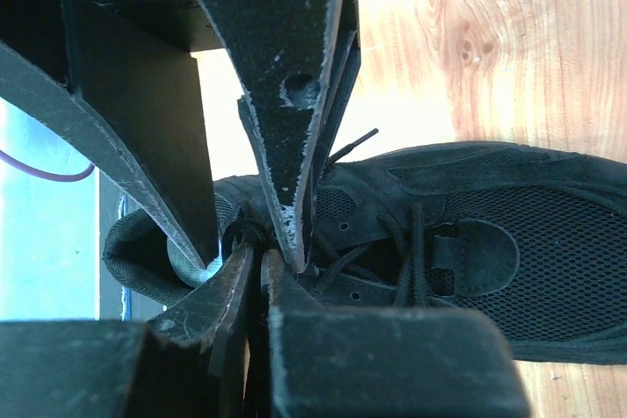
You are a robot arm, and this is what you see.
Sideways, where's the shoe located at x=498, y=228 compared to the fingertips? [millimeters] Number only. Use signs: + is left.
-87
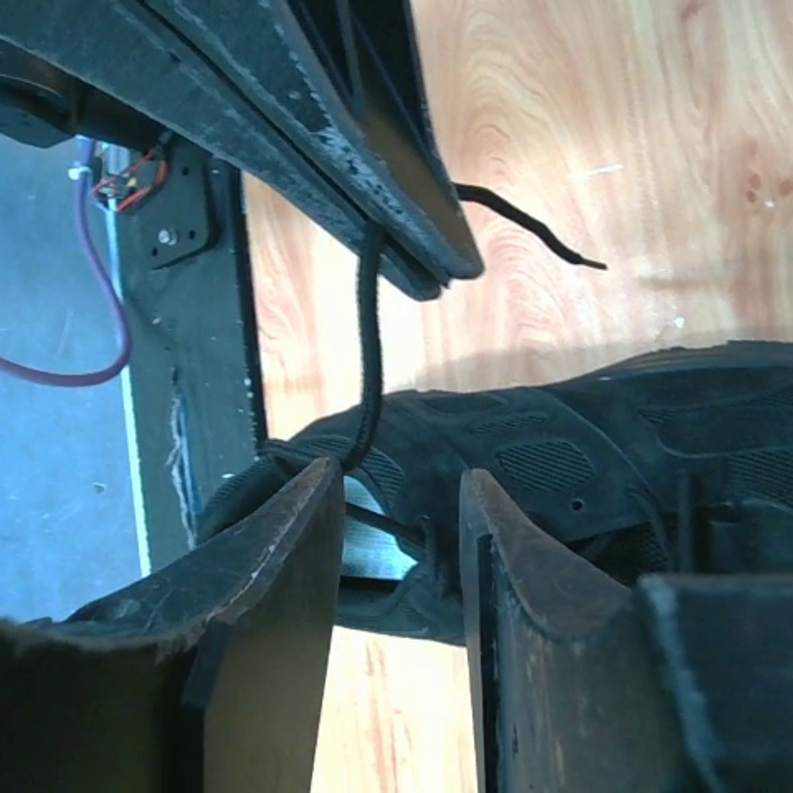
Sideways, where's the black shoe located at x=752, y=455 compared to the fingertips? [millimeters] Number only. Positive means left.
-96
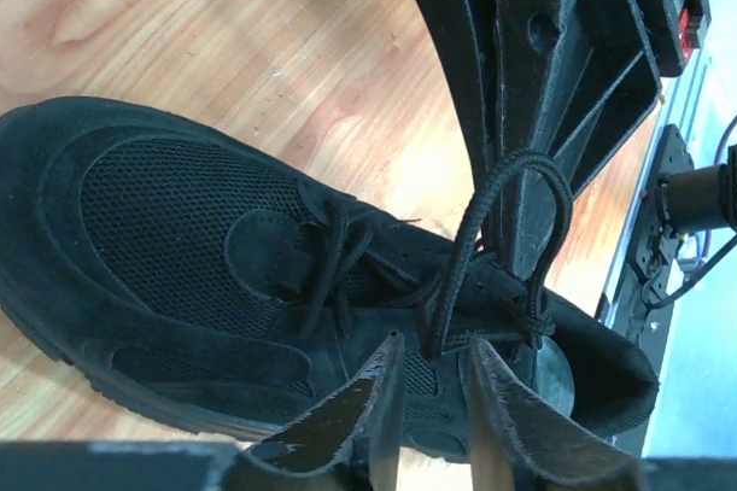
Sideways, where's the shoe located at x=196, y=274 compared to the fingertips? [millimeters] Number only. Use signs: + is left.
+71
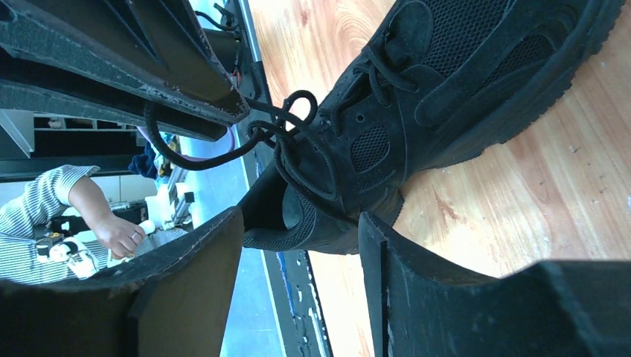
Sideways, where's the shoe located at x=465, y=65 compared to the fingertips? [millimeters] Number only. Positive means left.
-73
